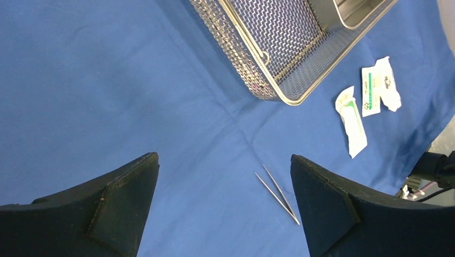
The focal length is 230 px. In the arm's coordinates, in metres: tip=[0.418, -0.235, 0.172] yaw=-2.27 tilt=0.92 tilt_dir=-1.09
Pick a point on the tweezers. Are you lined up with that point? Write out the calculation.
Tweezers: at (286, 206)
Where the gripper would land, going straight down: (170, 139)
Error right in the image ~ 0.189 m
Error up in the image ~ -0.116 m
Image right, in the arm's axes = (cos(yaw), sin(yaw)) = (cos(-2.27), sin(-2.27)) = (-0.644, -0.765)
Image up, in the arm's axes = (-sin(yaw), cos(yaw)) = (0.765, -0.644)
Move = error right * image right + error up * image up = 0.189 * (-0.644, -0.765) + (-0.116) * (0.765, -0.644) = (-0.210, -0.070) m
New position = tip + move = (0.418, -0.235) + (-0.210, -0.070) = (0.208, -0.305) m
Distance to move = sqrt((-0.210)**2 + (-0.070)**2) = 0.221 m
Lined up (within 0.02 m)? 0.221 >= 0.02, so no
